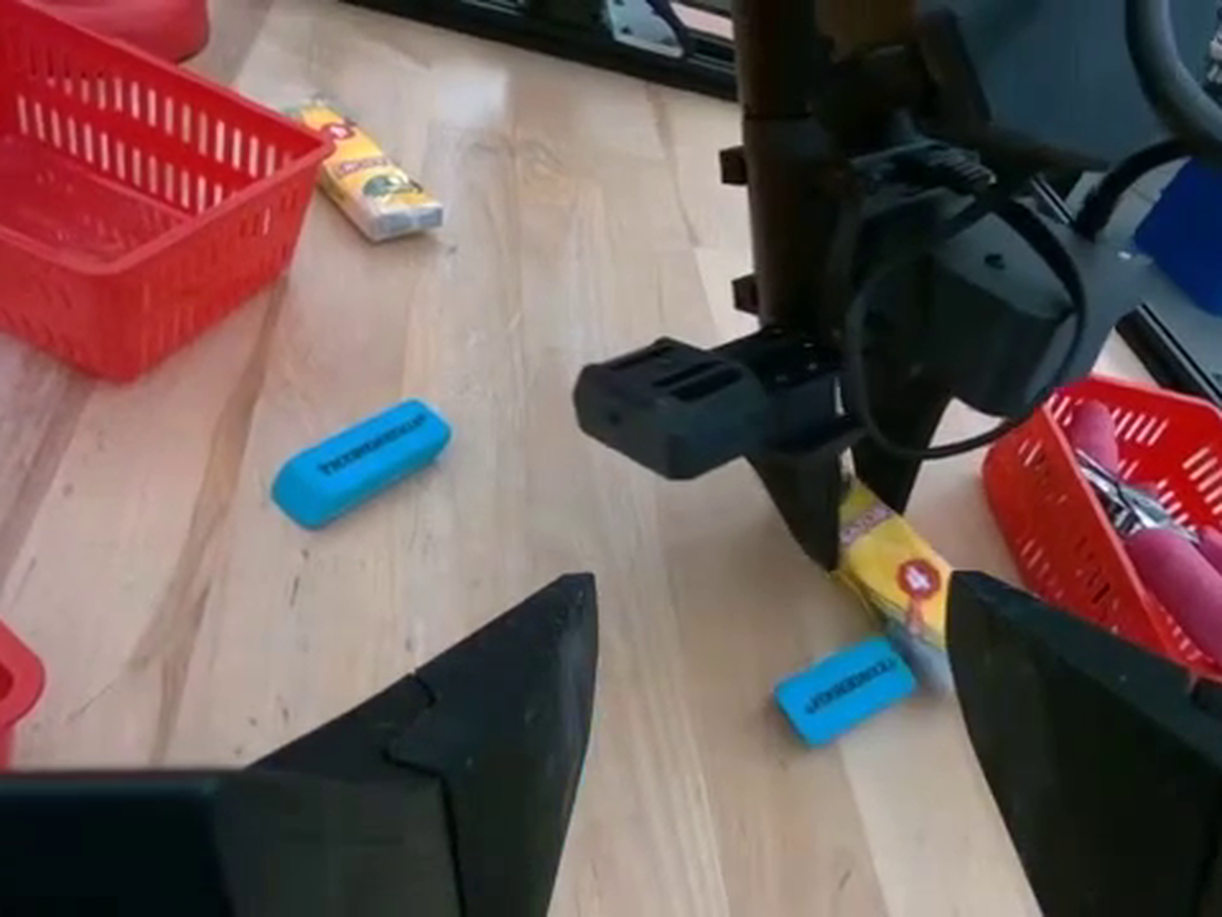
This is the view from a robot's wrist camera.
Query: If the image is revealed gradually from the bottom up, which of the yellow pack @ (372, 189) or the light-blue eraser block @ (390, 444) appears last?
Result: the yellow pack
Query: If the yellow pack must leave the photo by the nearest side, which way does it travel, right or left?
Result: left
Query: If pixels are streamed from the bottom row upward, does the yellow pack arrive before the light-blue eraser block @ (390, 444)?
Result: no
Query: Would the yellow pack appear on the left or right if this photo were shown mirrored?
Result: right
